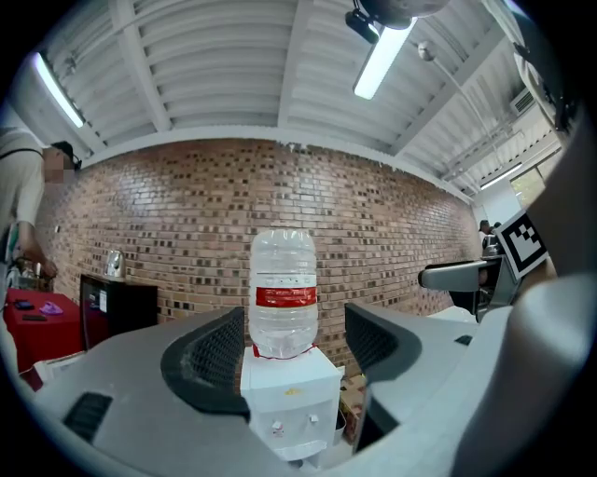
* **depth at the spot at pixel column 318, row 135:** 1.433 m
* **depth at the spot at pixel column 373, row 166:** 1.507 m
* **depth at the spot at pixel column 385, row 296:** 1.070 m
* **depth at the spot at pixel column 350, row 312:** 0.086 m
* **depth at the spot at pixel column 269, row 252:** 0.428 m
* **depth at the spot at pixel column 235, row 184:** 1.038 m
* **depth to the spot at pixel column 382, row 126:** 1.466 m
